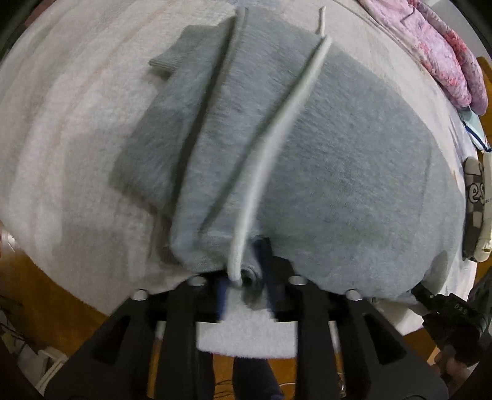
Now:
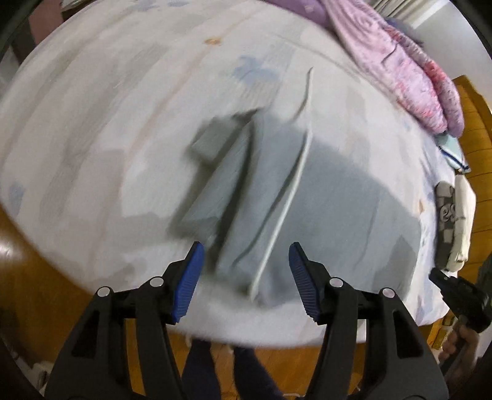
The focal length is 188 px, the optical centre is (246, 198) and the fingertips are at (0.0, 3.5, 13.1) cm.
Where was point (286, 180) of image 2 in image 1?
[293, 82]
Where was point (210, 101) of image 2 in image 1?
[189, 21]
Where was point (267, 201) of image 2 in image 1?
[258, 111]
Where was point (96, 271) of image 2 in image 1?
[37, 243]
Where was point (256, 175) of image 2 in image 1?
[237, 66]
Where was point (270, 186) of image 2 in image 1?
[264, 85]
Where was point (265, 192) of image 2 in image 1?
[253, 95]
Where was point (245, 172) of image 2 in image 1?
[219, 68]
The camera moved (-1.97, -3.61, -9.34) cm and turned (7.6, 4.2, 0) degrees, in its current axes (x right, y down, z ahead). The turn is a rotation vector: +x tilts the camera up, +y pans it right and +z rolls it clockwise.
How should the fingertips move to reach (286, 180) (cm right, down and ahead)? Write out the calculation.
Match in image 1: (293, 82)
Lens distortion: too large to triangulate
Depth ≈ 20.8 cm
Right of the camera = (x - centre x) × depth / focal length = (286 - 246) × 20.8 / 188 = 4.4 cm
Down from the camera = (y - centre y) × depth / focal length = (180 - 198) × 20.8 / 188 = -2.0 cm
From the fingertips = (right, down, depth) - fingertips = (4.4, -2.0, 20.8) - (0.0, 3.5, 13.1) = (4.4, -5.5, 7.7) cm
If I closed now, would that point be between the fingertips? no
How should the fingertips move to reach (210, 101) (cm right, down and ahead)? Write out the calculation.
Match in image 1: (189, 21)
Lens distortion: too large to triangulate
Depth ≈ 24.1 cm
Right of the camera ≈ -5.2 cm
Down from the camera ≈ -13.9 cm
From the fingertips = (right, down, depth) - fingertips = (-5.2, -13.9, 24.1) - (0.0, 3.5, 13.1) = (-5.2, -17.4, 11.0) cm
If I closed now, would that point be between the fingertips? no
